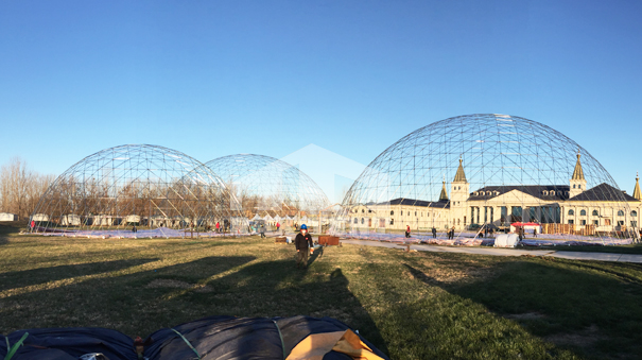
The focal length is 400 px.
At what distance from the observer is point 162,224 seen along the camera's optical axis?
4325cm

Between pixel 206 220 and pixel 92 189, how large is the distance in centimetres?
1095

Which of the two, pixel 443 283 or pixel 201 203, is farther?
pixel 201 203

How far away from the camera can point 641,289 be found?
34.9ft

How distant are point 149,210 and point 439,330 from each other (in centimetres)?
3583

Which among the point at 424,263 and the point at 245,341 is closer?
the point at 245,341

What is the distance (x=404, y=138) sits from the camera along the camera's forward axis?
38688 millimetres

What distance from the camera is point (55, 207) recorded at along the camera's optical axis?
123ft

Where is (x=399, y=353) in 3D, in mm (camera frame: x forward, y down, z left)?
(6090, 2652, -1204)

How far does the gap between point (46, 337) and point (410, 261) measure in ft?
48.7

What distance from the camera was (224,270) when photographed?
1438 centimetres

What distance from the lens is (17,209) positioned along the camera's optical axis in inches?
2717

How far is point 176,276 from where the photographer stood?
498 inches

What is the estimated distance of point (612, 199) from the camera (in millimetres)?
35531

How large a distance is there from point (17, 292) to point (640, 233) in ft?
164

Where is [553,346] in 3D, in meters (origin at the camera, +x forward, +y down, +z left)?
(6.16, 2.58, -3.60)

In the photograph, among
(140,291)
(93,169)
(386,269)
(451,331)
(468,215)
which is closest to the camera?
(451,331)

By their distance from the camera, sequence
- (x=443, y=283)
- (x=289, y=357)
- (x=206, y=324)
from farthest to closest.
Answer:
(x=443, y=283)
(x=206, y=324)
(x=289, y=357)

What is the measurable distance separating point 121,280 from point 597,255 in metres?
22.8

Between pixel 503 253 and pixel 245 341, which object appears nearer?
pixel 245 341

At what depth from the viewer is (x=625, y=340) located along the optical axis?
6371mm

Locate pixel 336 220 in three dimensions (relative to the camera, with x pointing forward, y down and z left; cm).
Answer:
(4144, 421, -166)

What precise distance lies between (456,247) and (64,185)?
116 feet
